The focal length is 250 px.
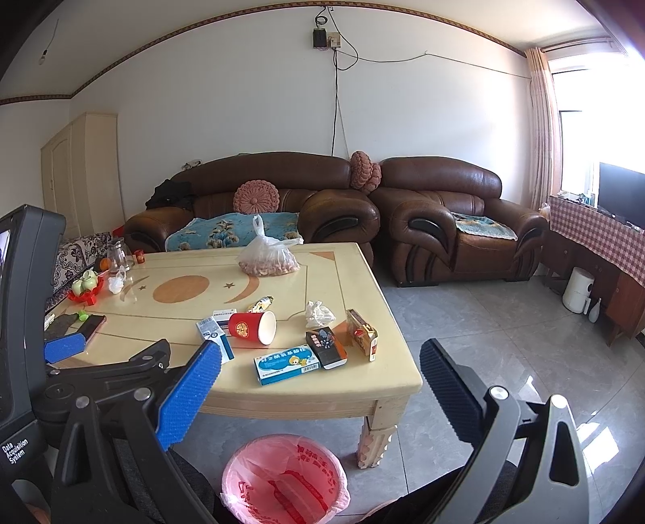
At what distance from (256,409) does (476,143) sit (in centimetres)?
286.0

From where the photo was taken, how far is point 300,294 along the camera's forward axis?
69.6 centimetres

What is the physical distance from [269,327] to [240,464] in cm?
34.3

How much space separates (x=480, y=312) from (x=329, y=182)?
148.6 cm

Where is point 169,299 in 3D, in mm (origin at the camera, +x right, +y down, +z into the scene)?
(-470, 85, 673)

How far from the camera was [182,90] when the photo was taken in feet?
5.75

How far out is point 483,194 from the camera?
6.275ft

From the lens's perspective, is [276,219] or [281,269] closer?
[281,269]

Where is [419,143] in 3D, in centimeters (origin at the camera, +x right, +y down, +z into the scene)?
(95.8, -123.8, 201.5)

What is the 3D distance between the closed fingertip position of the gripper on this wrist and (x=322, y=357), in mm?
329

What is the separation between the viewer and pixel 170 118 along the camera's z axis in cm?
187.0

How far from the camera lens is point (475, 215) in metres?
1.86

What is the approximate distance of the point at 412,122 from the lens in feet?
6.35

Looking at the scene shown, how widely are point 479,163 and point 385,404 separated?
2.67 metres

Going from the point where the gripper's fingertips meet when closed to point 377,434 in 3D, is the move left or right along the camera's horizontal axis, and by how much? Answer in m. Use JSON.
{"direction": "right", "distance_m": 0.134}

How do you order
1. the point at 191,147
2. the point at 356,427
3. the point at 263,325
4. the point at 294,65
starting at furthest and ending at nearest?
the point at 191,147 > the point at 294,65 > the point at 356,427 > the point at 263,325

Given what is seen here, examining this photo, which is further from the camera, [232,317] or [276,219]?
[276,219]

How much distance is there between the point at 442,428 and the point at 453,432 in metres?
0.05

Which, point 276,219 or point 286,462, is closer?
point 286,462

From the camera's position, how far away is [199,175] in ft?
6.29

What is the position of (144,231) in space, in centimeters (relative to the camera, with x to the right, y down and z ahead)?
(-128.0, -29.7, 147.3)

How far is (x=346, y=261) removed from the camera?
903 mm

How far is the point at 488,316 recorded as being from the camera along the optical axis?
126.5 cm

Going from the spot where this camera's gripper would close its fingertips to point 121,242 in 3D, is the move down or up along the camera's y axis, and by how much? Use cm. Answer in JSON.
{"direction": "up", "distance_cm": 16.9}

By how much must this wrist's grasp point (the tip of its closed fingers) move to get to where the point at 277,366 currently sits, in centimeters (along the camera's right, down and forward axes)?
(-7.5, 13.2, 28.6)

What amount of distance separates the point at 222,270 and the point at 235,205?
1112 mm

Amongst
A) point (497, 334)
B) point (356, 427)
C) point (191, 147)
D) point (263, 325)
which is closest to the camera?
point (263, 325)
